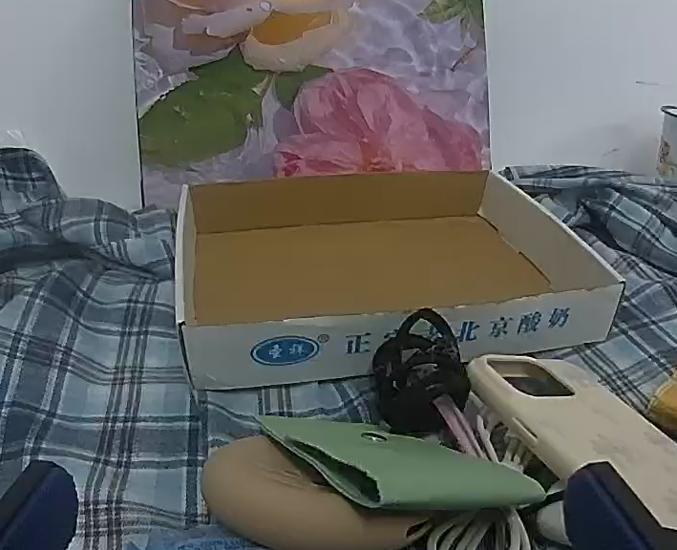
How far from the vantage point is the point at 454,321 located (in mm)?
284

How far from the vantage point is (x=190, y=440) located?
0.256 m

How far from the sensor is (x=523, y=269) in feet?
1.291

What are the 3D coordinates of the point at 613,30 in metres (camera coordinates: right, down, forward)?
(0.302, -0.270, 0.554)

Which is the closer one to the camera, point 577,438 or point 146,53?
point 577,438

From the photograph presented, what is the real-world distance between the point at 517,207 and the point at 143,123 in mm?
304

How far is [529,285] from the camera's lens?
372 mm

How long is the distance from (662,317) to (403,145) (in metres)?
0.254

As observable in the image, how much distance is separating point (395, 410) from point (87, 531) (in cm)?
14.3

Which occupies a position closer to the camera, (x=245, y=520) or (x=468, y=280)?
(x=245, y=520)

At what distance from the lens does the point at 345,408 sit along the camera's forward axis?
0.905 ft

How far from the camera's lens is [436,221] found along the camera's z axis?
0.460m

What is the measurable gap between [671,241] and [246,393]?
1.134 feet

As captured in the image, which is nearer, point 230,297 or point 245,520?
point 245,520

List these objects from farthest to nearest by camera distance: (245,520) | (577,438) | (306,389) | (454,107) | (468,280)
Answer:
(454,107) > (468,280) > (306,389) > (577,438) > (245,520)

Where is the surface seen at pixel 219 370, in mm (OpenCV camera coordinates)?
(-57, 46, 274)

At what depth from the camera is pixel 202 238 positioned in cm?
42.4

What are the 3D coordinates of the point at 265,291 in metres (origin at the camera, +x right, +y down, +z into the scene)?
(-0.045, 0.010, 0.360)

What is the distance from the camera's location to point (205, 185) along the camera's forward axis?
0.416 meters

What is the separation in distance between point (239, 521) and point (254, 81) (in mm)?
378

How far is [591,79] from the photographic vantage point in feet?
1.890

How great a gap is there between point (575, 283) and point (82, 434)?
0.976 ft

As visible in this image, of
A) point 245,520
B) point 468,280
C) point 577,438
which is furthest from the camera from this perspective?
point 468,280
